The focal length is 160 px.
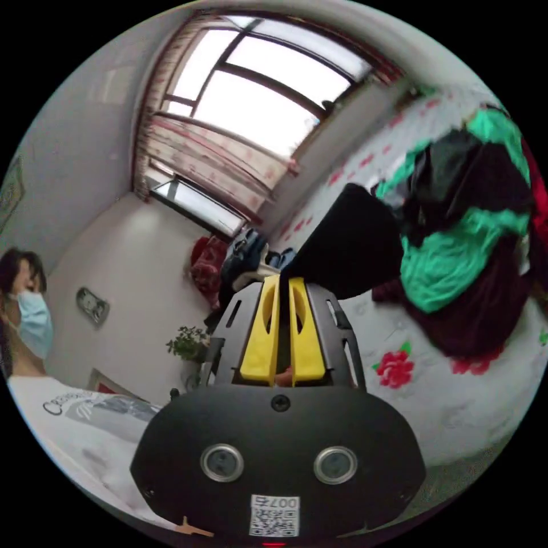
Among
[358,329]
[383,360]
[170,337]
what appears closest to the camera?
[383,360]

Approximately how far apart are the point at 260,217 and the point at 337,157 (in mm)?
1308

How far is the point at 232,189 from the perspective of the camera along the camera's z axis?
2042 millimetres

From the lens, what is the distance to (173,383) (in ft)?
5.005

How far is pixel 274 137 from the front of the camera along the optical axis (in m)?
1.517

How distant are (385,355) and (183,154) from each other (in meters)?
2.915

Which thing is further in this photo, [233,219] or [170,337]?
[233,219]

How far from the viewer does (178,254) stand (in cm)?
211.8

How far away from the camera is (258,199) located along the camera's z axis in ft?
6.757

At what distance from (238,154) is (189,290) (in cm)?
195.6

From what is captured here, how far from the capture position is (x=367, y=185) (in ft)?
2.470

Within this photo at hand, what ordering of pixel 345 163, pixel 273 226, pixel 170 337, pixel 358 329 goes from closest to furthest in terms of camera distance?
pixel 358 329 < pixel 345 163 < pixel 170 337 < pixel 273 226

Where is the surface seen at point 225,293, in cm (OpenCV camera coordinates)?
(-37.3, 10.1, 115.4)

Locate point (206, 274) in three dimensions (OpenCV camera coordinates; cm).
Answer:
(-87.7, -5.9, 194.9)

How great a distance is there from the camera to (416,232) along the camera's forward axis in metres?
0.301

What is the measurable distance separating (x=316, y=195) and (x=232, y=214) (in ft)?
4.712

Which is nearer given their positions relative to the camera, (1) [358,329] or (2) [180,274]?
(1) [358,329]

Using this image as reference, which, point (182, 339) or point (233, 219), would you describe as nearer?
point (182, 339)

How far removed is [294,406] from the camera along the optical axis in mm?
43

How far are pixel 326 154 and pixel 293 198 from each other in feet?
2.276

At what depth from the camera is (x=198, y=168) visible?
6.144 ft

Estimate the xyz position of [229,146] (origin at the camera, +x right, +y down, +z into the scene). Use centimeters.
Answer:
(-59.8, -171.6, 160.8)

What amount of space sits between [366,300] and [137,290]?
2.416m
